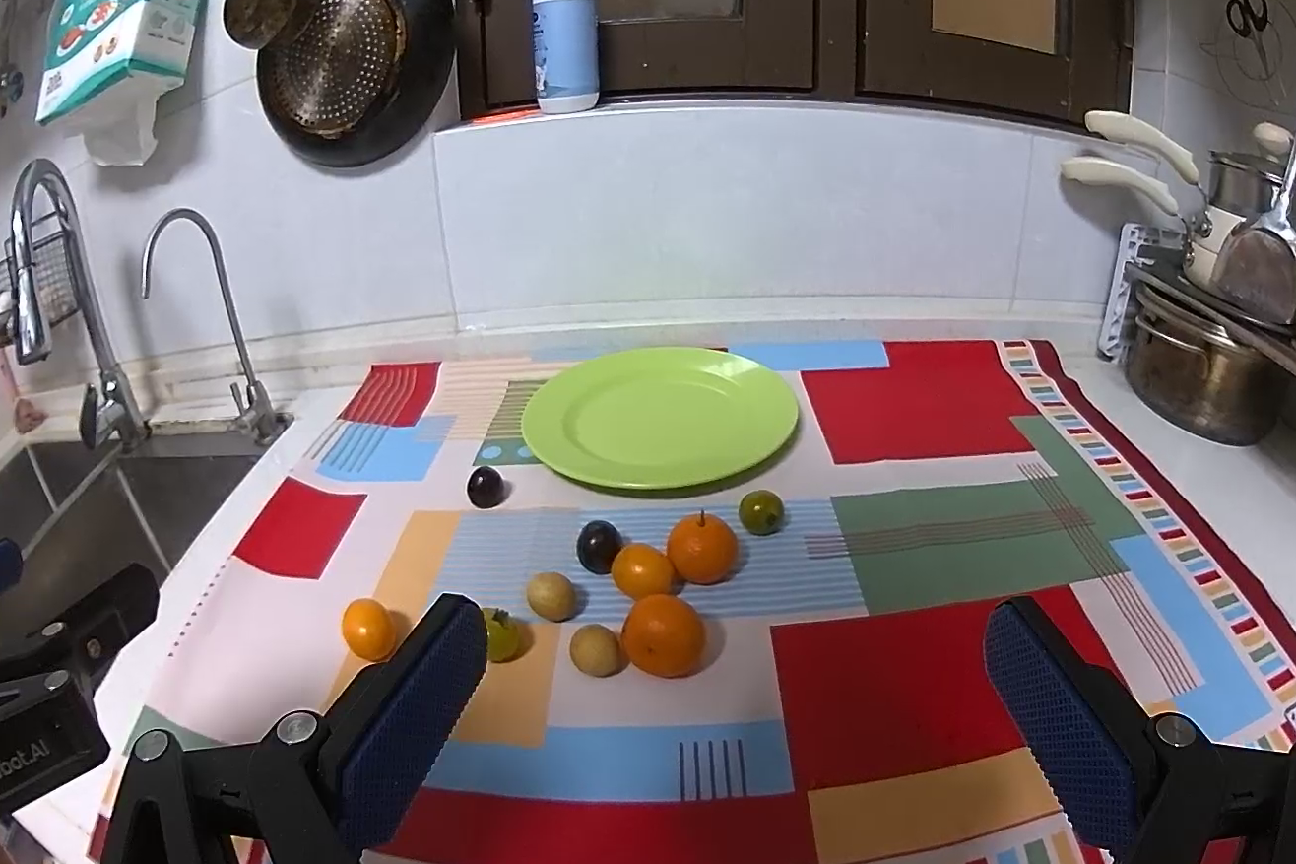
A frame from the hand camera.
Calculate the distance from the large orange at (664, 632) to the soap bottle at (565, 1).
a: 50 cm b: 25 cm
a
I'd like to know the width of the large orange at (664, 632).
a: 2 cm b: 1 cm c: 4 cm
c
Could you check which is nearer to the camera, the green plate or the large orange at (664, 632)?
a: the large orange b: the green plate
a
What's the range from the camera to the soap bottle?
a: 42 cm b: 22 cm
a
